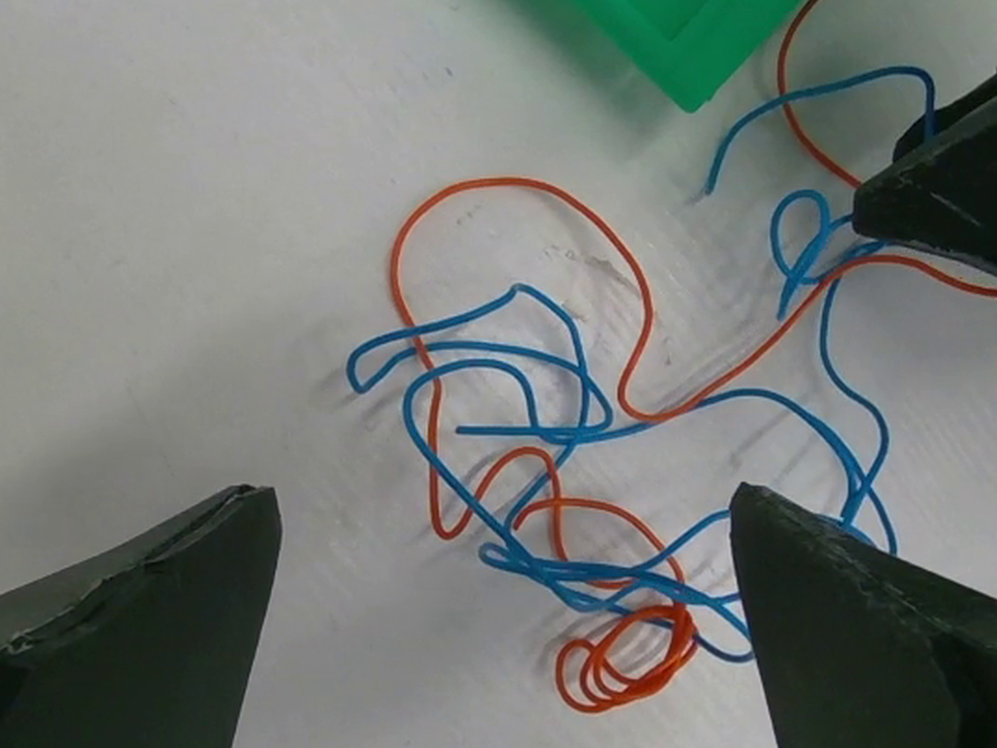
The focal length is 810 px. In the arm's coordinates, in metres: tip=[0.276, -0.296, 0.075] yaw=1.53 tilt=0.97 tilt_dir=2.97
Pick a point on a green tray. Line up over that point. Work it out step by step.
Green tray: pixel (687, 12)
Going straight down, the gripper lands at: (460, 499)
Offset right in the image: about 0.045 m
Offset up in the image: about 0.110 m
Image right, in the arm's axes = (cos(yaw), sin(yaw)) = (cos(1.53), sin(1.53)) = (0.041, 0.999)
Image up, in the arm's axes = (-sin(yaw), cos(yaw)) = (-0.999, 0.041)
Move = offset right * image right + offset up * image up = 0.045 * (0.041, 0.999) + 0.110 * (-0.999, 0.041) = (-0.108, 0.049) m
Goal = tip + move = (0.276, -0.296) + (-0.108, 0.049) = (0.168, -0.247) m
Length of the move = sqrt((-0.108)^2 + 0.049^2) = 0.119 m
Already lined up (within 0.02 m)? 0.119 >= 0.02, so no
